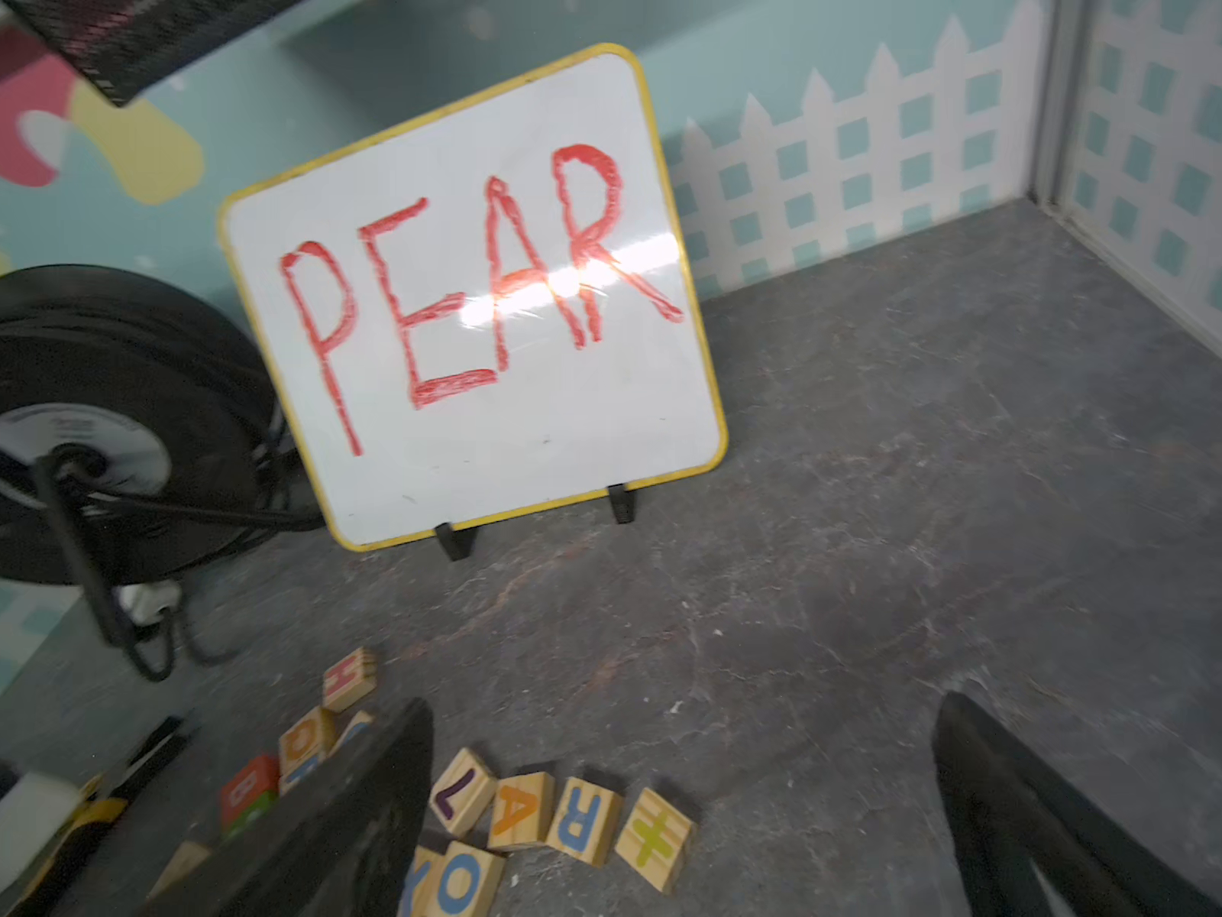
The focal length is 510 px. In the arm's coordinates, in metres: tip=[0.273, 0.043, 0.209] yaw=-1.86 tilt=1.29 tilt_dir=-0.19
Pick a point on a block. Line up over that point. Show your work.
Block: pixel (581, 832)
Where the gripper would land: (828, 904)
Error right in the image ≈ -0.119 m
Error up in the image ≈ 0.027 m
Image right, in the arm's axes = (cos(yaw), sin(yaw)) = (cos(-1.86), sin(-1.86)) = (-0.285, -0.958)
Image up, in the arm's axes = (-sin(yaw), cos(yaw)) = (0.958, -0.285)
Move = error right × image right + error up × image up = -0.119 × (-0.285, -0.958) + 0.027 × (0.958, -0.285) = (0.060, 0.106) m
Goal = tip + move = (0.273, 0.043) + (0.060, 0.106) = (0.333, 0.149) m
Length of the move = √(0.060² + 0.106²) = 0.122 m
Lined up already (within 0.02 m)? 0.122 ≥ 0.02, so no
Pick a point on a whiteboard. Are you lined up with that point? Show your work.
Whiteboard: pixel (474, 396)
Where the gripper would land: (828, 904)
Error right in the image ≈ -0.206 m
Error up in the image ≈ 0.279 m
Image right, in the arm's axes = (cos(yaw), sin(yaw)) = (cos(-1.86), sin(-1.86)) = (-0.285, -0.958)
Image up, in the arm's axes = (-sin(yaw), cos(yaw)) = (0.958, -0.285)
Move = error right × image right + error up × image up = -0.206 × (-0.285, -0.958) + 0.279 × (0.958, -0.285) = (0.326, 0.118) m
Goal = tip + move = (0.273, 0.043) + (0.326, 0.118) = (0.599, 0.161) m
Length of the move = √(0.326² + 0.118²) = 0.347 m
Lined up (within 0.02 m)? 0.347 ≥ 0.02, so no
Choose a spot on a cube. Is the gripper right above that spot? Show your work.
Cube: pixel (525, 794)
Where the gripper would land: (828, 904)
Error right in the image ≈ -0.155 m
Error up in the image ≈ 0.046 m
Image right, in the arm's axes = (cos(yaw), sin(yaw)) = (cos(-1.86), sin(-1.86)) = (-0.285, -0.958)
Image up, in the arm's axes = (-sin(yaw), cos(yaw)) = (0.958, -0.285)
Move = error right × image right + error up × image up = -0.155 × (-0.285, -0.958) + 0.046 × (0.958, -0.285) = (0.088, 0.135) m
Goal = tip + move = (0.273, 0.043) + (0.088, 0.135) = (0.361, 0.178) m
Length of the move = √(0.088² + 0.135²) = 0.161 m
Lined up (within 0.02 m)? 0.161 ≥ 0.02, so no
